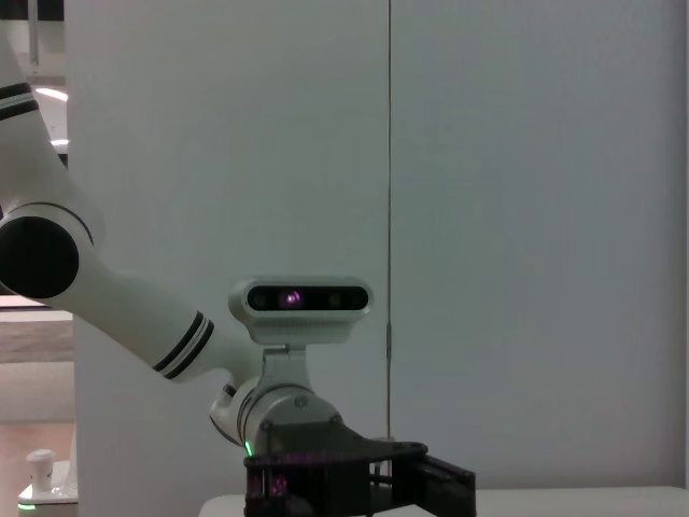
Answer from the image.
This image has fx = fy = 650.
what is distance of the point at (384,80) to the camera 0.804 metres
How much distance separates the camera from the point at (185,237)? 0.795 metres
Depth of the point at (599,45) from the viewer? 0.818 metres
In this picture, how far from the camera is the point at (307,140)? 0.800 metres
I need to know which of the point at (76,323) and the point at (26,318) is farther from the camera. The point at (26,318)
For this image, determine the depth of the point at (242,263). 0.801 metres
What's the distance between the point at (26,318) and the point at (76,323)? 6.423 metres
